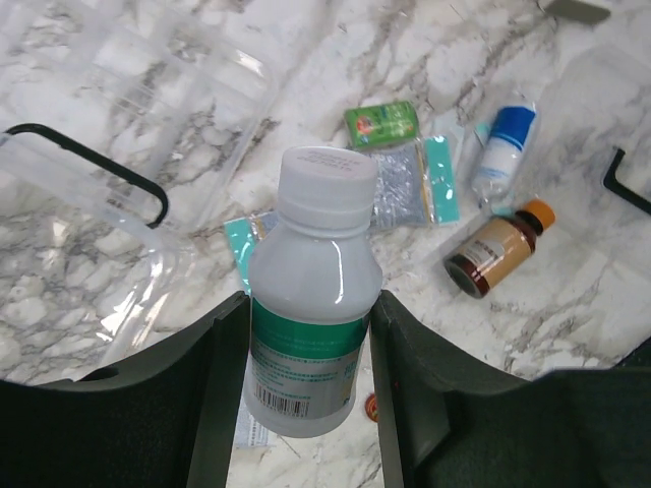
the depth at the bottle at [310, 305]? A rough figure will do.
Roughly 0.12m
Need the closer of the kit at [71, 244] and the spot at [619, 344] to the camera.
The kit at [71, 244]
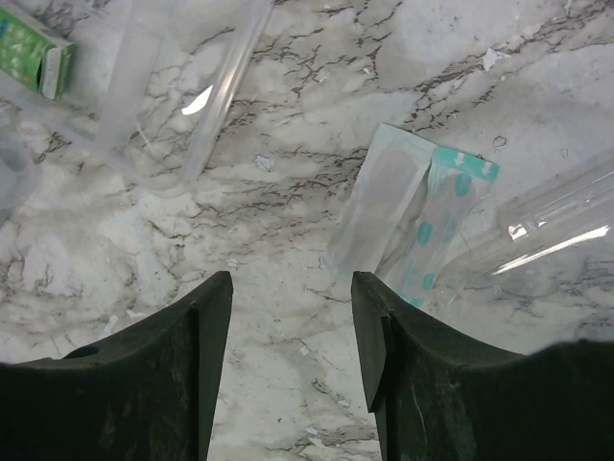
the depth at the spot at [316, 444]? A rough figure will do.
Roughly 0.27m
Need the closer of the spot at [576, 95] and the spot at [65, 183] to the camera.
The spot at [576, 95]
